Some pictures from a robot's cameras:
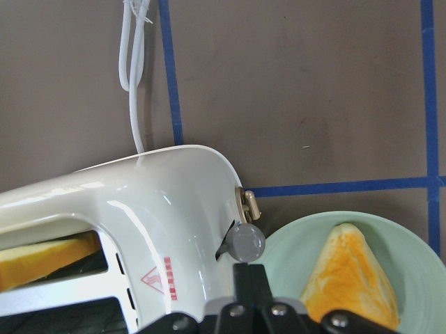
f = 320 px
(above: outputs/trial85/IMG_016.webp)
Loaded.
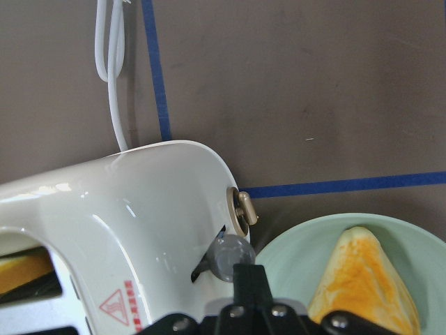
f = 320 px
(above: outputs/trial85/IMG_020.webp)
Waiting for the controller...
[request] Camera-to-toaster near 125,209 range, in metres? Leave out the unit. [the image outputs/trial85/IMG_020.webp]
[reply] 0.140
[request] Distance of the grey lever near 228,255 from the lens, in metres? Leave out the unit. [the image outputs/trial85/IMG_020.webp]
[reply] 0.157
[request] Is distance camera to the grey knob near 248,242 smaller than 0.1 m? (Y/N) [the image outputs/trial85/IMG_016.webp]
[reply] N
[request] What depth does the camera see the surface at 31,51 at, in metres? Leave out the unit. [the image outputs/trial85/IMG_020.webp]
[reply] 0.310
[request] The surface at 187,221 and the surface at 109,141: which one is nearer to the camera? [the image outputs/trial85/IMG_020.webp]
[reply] surface at 187,221
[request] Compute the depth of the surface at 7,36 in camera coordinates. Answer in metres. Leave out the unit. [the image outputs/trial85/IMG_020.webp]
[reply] 0.313
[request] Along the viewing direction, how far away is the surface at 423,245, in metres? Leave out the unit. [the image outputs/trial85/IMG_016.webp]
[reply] 0.282
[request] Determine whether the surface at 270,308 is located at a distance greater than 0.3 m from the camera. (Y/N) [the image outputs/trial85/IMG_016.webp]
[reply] N
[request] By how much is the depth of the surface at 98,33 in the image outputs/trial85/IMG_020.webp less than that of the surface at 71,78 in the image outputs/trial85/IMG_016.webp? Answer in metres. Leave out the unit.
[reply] 0.068
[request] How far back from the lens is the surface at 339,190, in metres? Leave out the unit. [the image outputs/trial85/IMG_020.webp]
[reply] 0.273
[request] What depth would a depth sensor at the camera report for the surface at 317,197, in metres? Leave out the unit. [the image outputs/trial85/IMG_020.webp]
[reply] 0.278
